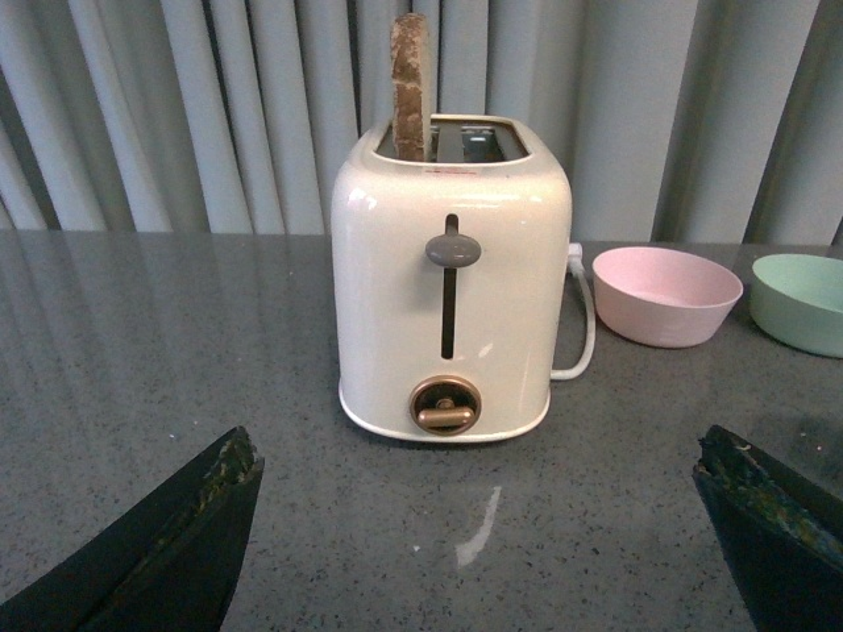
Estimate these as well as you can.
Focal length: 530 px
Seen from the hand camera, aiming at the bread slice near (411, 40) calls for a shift up.
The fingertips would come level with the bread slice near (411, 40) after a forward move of 9.7 in.
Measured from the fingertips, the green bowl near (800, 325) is 16.6 in away.
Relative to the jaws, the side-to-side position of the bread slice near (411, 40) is 0.5 in to the left.
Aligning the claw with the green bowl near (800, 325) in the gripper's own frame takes 11.4 in to the right and 5.4 in down.
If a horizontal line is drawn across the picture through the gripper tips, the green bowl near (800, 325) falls above it.
